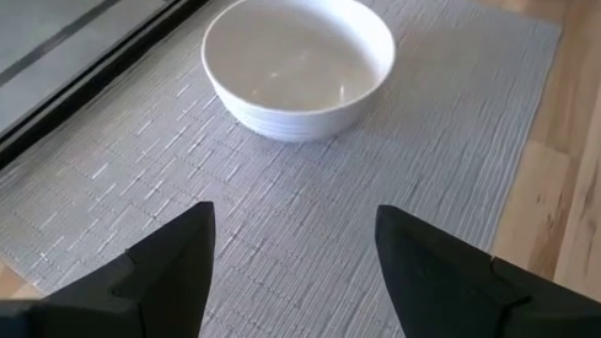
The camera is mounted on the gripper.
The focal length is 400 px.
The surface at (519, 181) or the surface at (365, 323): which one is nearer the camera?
the surface at (365, 323)
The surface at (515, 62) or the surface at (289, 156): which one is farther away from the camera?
the surface at (515, 62)
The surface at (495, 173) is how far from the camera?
~35.8 cm
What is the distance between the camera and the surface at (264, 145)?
~36.6 cm
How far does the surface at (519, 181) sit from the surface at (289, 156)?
~19.7 cm
